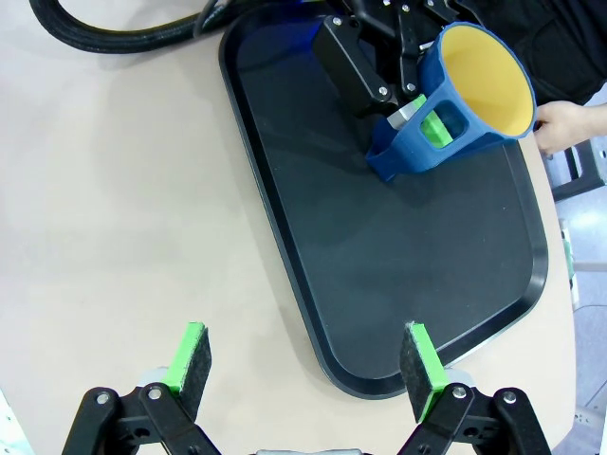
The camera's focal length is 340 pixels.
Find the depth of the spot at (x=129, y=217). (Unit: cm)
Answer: approx. 23.0 centimetres
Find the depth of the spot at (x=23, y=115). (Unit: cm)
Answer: approx. 20.9 centimetres
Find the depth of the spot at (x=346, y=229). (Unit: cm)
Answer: approx. 26.1 centimetres
